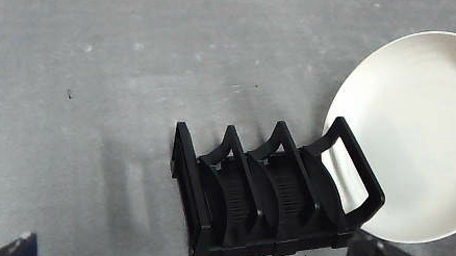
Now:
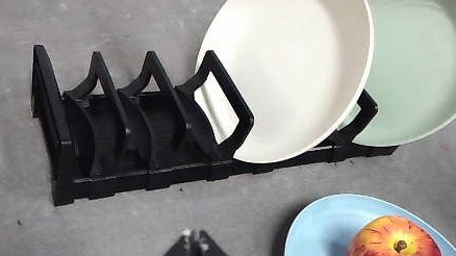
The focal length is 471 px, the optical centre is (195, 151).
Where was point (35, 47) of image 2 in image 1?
[178, 123]
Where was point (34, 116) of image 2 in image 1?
[173, 176]
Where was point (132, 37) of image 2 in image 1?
[261, 87]
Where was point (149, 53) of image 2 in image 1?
[279, 123]
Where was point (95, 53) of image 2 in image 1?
[229, 125]
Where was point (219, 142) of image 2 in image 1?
[346, 211]
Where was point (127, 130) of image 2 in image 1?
[259, 212]
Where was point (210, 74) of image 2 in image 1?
[339, 139]
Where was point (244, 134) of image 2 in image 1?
[373, 210]
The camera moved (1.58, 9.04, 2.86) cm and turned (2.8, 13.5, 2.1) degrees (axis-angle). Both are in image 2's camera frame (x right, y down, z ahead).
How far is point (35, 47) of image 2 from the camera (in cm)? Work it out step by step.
Same point in image 1: (178, 123)
Lens distortion: small
Corrected for the turn = (178, 123) rotated by (-2.8, -13.5, -2.1) degrees = (63, 148)
Parallax in y = 148 - 47 = 101 px
Pixels from centre = 148 - 151 = -3 px
Depth = (focal length * move down - pixels from centre * move ahead) / parallax = (471 * 9.04 - (-3) * 2.86) / 101 = (4257.84 - (-8.58)) / 101 = 4266.42 / 101 = 42.2 cm
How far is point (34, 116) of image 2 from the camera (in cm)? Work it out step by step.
Same point in image 1: (173, 176)
Lens distortion: small
Corrected for the turn = (173, 176) rotated by (-2.8, -13.5, -2.1) degrees = (60, 204)
Parallax in y = 204 - 116 = 88 px
Pixels from centre = 204 - 151 = 53 px
Depth = (focal length * move down - pixels from centre * move ahead) / parallax = (471 * 9.04 - 53 * 2.86) / 88 = (4257.84 - 151.58) / 88 = 4106.26 / 88 = 46.7 cm
